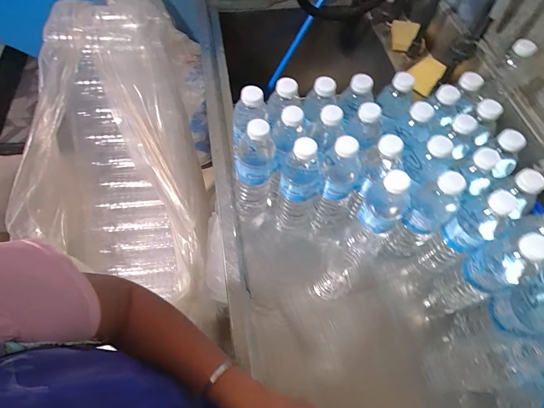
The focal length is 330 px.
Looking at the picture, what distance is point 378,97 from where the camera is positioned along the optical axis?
0.556 m

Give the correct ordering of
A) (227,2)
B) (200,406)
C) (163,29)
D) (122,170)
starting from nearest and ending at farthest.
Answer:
(200,406), (163,29), (122,170), (227,2)

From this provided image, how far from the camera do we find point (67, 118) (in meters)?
0.739

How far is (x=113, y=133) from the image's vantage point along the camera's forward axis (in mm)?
780

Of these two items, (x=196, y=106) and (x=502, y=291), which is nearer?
(x=502, y=291)

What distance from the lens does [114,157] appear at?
2.668 ft

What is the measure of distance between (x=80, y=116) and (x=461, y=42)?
0.829 m

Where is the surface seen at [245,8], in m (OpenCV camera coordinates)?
(-0.081, -0.596, 1.008)

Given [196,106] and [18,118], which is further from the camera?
[18,118]

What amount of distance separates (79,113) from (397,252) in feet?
2.433

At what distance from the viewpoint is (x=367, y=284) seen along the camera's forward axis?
0.553 meters

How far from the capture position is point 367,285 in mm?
553

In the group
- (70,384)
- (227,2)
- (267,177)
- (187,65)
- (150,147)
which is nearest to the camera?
(70,384)

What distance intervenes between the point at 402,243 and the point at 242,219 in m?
0.286

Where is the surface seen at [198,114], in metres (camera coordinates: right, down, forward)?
(-0.300, -0.366, 1.353)

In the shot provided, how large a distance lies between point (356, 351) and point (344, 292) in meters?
0.145

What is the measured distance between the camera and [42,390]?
225 mm

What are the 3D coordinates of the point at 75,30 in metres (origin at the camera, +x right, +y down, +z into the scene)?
(-0.365, -0.323, 0.614)

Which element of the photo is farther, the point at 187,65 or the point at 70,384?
the point at 187,65

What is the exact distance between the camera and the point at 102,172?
0.822 m

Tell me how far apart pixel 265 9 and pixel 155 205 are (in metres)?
0.695

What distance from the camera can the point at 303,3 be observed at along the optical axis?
1.031 m

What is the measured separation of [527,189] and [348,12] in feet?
2.425
